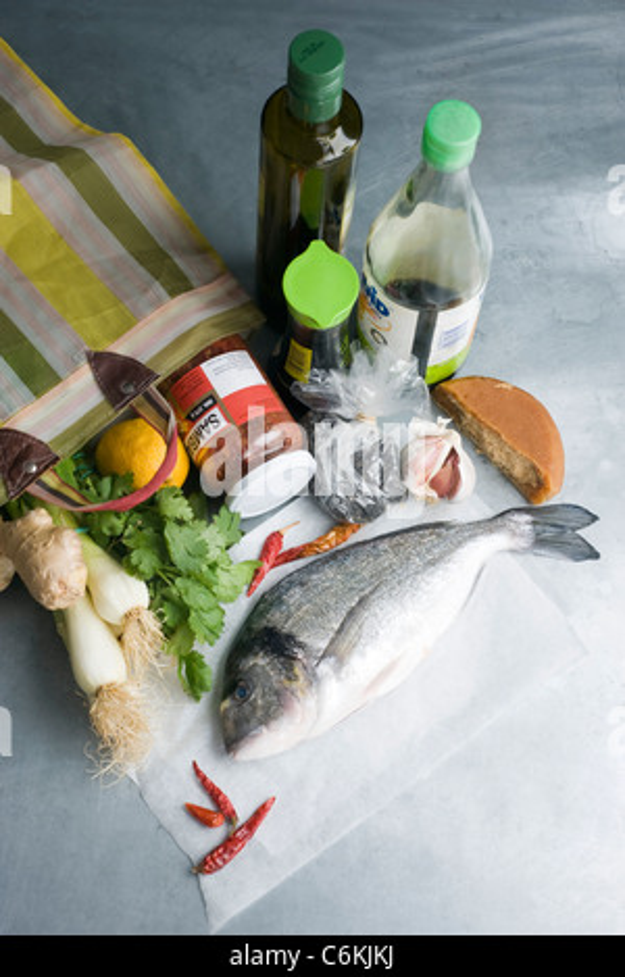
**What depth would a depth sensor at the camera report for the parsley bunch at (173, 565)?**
117 centimetres.

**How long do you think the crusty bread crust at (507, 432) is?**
11 centimetres.

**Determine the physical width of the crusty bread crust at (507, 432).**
6 centimetres.

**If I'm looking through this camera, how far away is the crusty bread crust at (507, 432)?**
125 centimetres.

